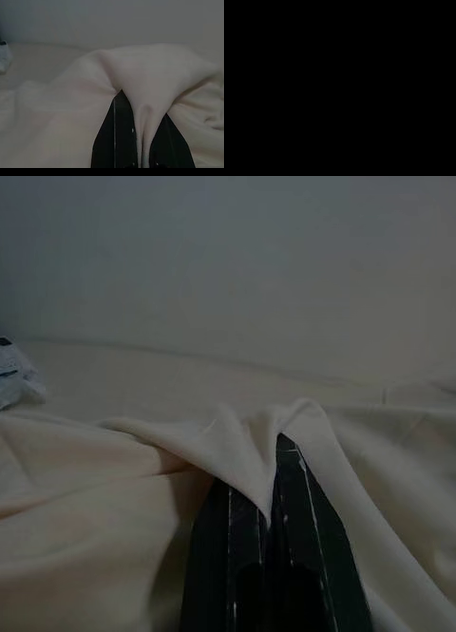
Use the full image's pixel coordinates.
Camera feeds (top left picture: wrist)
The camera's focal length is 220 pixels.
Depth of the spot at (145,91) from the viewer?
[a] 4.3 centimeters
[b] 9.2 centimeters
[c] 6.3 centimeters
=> [b]
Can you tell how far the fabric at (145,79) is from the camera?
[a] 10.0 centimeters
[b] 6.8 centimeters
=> [a]
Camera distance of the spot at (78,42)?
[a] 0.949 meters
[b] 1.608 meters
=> [a]
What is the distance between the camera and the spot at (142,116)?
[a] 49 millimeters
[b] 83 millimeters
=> [b]
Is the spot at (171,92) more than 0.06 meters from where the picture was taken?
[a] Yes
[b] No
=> [a]
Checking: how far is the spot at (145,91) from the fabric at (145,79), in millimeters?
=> 9 millimeters
